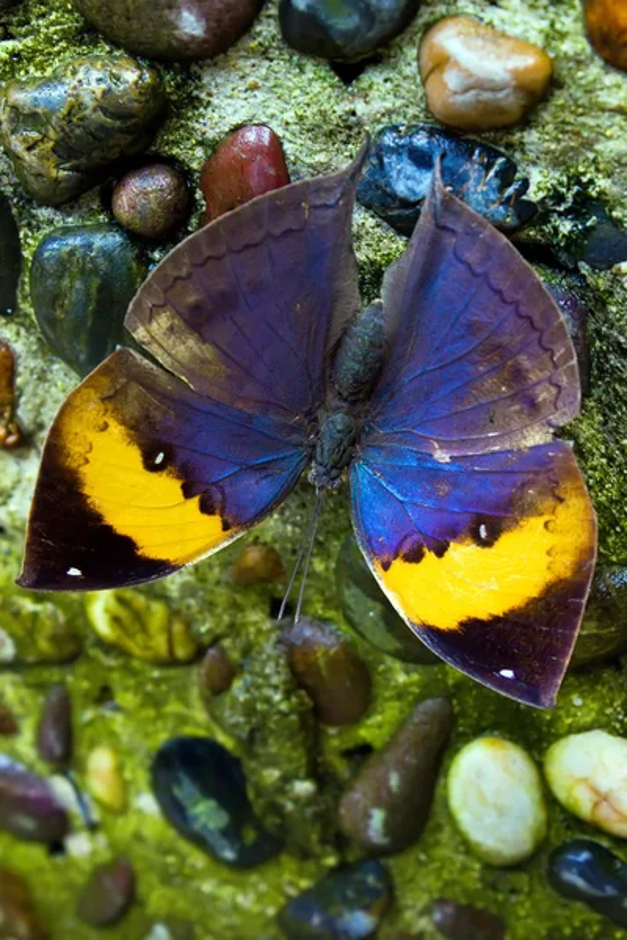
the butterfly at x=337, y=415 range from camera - 24 cm
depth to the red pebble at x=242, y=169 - 25 cm
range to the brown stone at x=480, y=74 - 24 cm
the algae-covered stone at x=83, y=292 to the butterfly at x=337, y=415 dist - 5 cm
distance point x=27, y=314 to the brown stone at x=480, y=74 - 9 cm
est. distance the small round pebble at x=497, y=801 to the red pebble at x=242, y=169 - 12 cm
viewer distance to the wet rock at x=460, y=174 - 24 cm
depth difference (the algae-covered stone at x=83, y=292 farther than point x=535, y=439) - 4 cm
